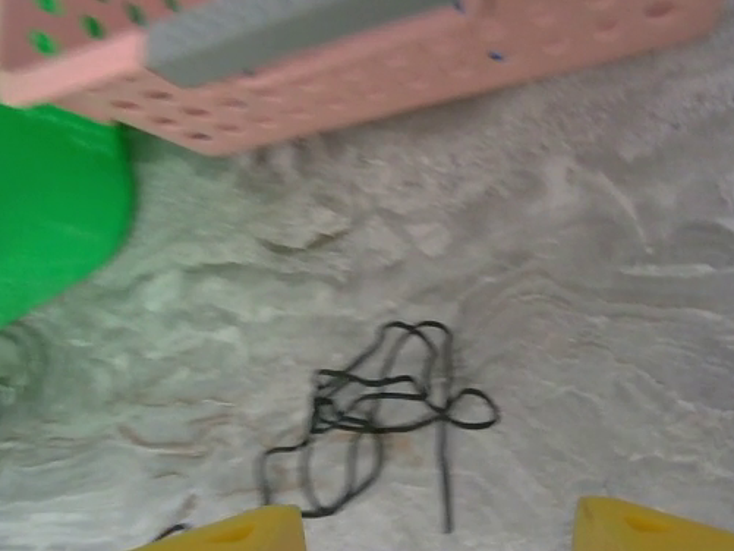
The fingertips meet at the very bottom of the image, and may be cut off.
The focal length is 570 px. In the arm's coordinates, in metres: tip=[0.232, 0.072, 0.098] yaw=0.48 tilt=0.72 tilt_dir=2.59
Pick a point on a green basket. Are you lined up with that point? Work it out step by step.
Green basket: at (47, 192)
Where the gripper would land if it went straight down: (557, 468)
Offset right in the image ≈ -0.167 m
Offset up in the image ≈ 0.098 m
Image right, in the arm's axes = (cos(yaw), sin(yaw)) = (cos(0.48), sin(0.48)) = (0.887, 0.462)
Image up, in the arm's axes = (-sin(yaw), cos(yaw)) = (-0.462, 0.887)
Move = offset right × image right + offset up × image up = -0.167 × (0.887, 0.462) + 0.098 × (-0.462, 0.887) = (-0.193, 0.010) m
Target = tip + move = (0.232, 0.072) + (-0.193, 0.010) = (0.039, 0.082) m
Distance to move = √((-0.193)² + 0.010²) = 0.193 m
Lined up (within 0.02 m)? 0.193 ≥ 0.02, so no
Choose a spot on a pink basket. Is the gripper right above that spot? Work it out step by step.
Pink basket: at (71, 21)
Where the gripper would land if it went straight down: (557, 468)
Offset right in the image ≈ -0.137 m
Offset up in the image ≈ 0.147 m
Image right, in the arm's axes = (cos(yaw), sin(yaw)) = (cos(0.48), sin(0.48)) = (0.887, 0.462)
Image up, in the arm's axes = (-sin(yaw), cos(yaw)) = (-0.462, 0.887)
Move = offset right × image right + offset up × image up = -0.137 × (0.887, 0.462) + 0.147 × (-0.462, 0.887) = (-0.189, 0.067) m
Target = tip + move = (0.232, 0.072) + (-0.189, 0.067) = (0.043, 0.139) m
Distance to move = √((-0.189)² + 0.067²) = 0.201 m
Lined up (within 0.02 m)? 0.201 ≥ 0.02, so no
